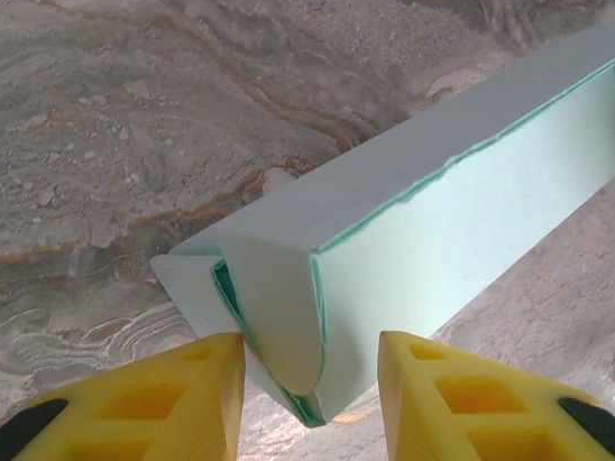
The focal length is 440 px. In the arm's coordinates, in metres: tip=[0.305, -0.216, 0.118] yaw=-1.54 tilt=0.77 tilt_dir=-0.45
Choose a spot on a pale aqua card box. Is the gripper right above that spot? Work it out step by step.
Pale aqua card box: pixel (478, 214)
Spot straight below the gripper: (302, 355)
Gap right in the picture: about 0.056 m
Gap up in the picture: about 0.035 m
Picture right, in the arm's axes = (cos(yaw), sin(yaw)) = (cos(-1.54), sin(-1.54)) = (0.031, -1.000)
Picture up, in the arm's axes = (-sin(yaw), cos(yaw)) = (1.000, 0.031)
Move = gap right * picture right + gap up * picture up = 0.056 * (0.031, -1.000) + 0.035 * (1.000, 0.031) = (0.037, -0.055) m
Goal = tip + move = (0.305, -0.216) + (0.037, -0.055) = (0.342, -0.271) m
Distance to move = sqrt(0.037^2 + (-0.055)^2) = 0.066 m
Lined up (within 0.02 m)? 0.066 >= 0.02, so no
